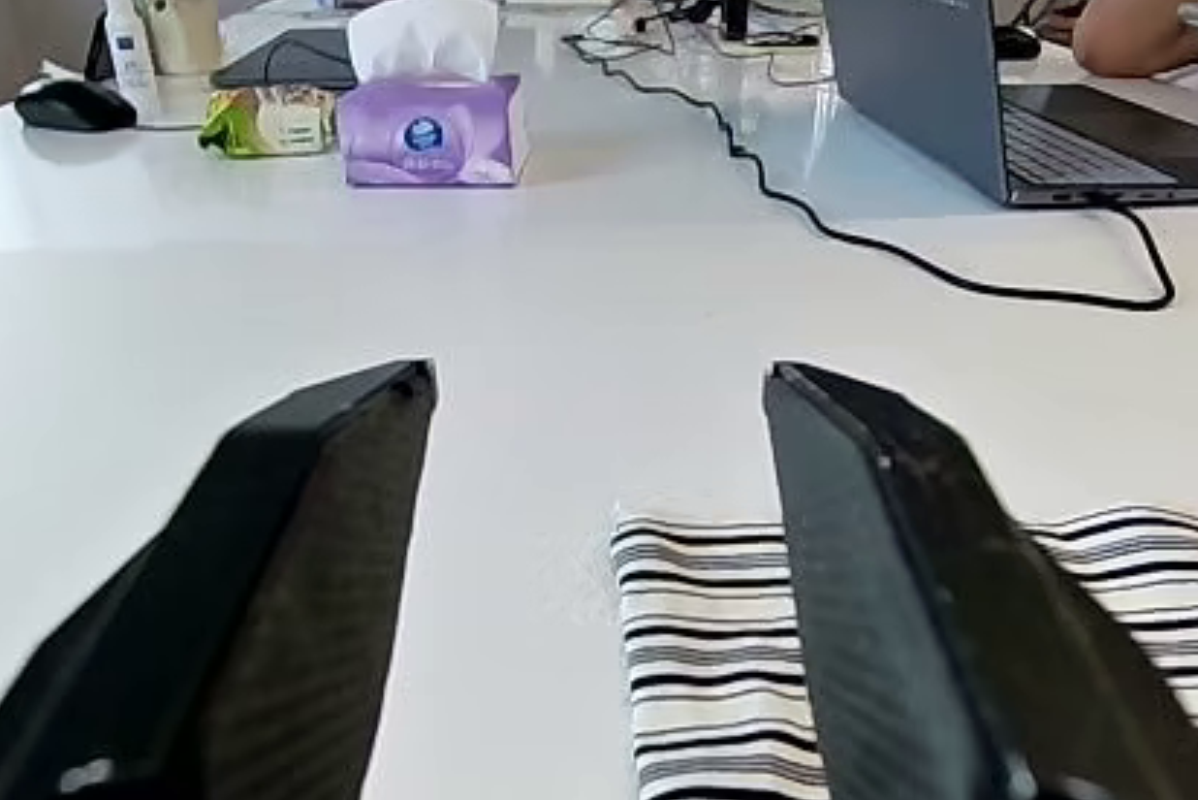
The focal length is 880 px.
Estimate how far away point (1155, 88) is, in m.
0.832
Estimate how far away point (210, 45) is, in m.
0.919
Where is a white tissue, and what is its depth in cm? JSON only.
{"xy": [423, 36], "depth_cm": 60.2}
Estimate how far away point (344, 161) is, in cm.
59.8
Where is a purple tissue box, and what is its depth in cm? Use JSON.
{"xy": [408, 132], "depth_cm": 58.9}
